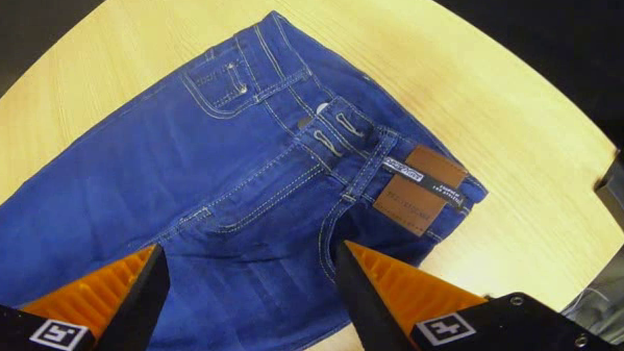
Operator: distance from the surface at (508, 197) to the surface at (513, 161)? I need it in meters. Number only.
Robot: 0.034
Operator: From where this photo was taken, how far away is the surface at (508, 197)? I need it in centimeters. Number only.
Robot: 24.7
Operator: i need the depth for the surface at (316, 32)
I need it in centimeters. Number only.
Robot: 32.6
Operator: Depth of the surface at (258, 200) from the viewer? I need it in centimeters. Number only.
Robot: 26.5
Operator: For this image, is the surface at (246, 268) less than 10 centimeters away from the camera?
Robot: no
